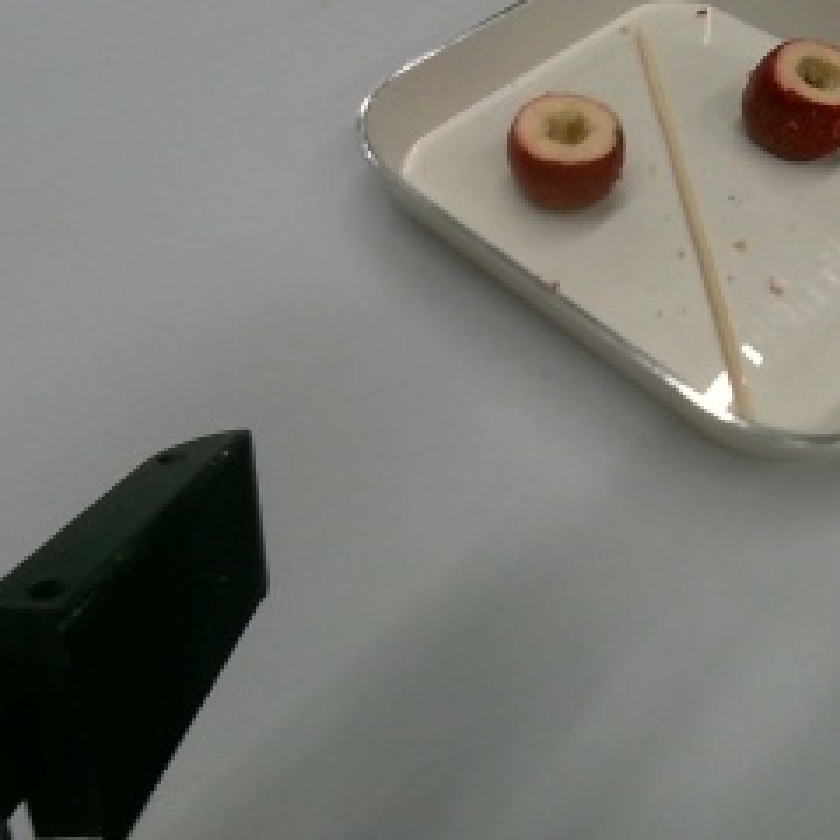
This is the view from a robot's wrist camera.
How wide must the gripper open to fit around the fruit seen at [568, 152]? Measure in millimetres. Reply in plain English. For the fruit seen at [568, 152], the width is 28 millimetres.
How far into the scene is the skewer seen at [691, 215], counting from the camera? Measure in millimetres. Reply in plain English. The skewer seen at [691, 215] sits 195 millimetres from the camera.
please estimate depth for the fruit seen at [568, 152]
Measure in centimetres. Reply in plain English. The distance from the camera to the fruit seen at [568, 152] is 18.1 centimetres.
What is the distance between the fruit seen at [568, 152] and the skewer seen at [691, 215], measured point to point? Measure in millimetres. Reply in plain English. The distance from the fruit seen at [568, 152] to the skewer seen at [691, 215] is 37 millimetres.
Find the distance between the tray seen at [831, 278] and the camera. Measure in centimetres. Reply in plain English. From the lens, the tray seen at [831, 278] is about 18.6 centimetres away.
